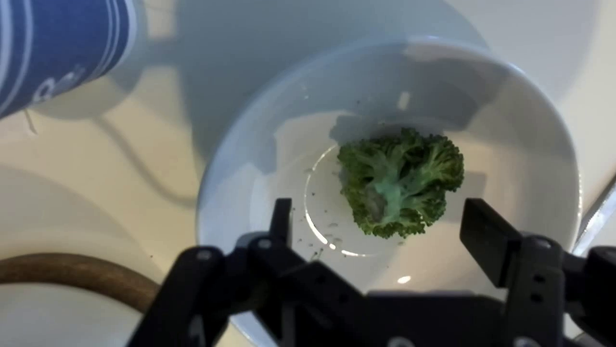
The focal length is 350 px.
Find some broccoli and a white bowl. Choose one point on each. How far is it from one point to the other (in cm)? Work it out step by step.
Broccoli: at (399, 183), depth ~ 16.8 cm
White bowl: at (539, 158), depth ~ 16.9 cm
Offset across the image ~ 6.8 cm
Depth offset = 16.9 - 16.8 = 0.1 cm
Total distance = sqrt(offset across the image**2 + depth offset**2) = sqrt(6.8**2 + 0.1**2) = 6.8 cm
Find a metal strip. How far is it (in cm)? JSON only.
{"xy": [597, 219], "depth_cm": 23.0}
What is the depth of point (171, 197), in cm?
21.0
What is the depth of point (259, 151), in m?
0.172
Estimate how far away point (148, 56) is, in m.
0.182
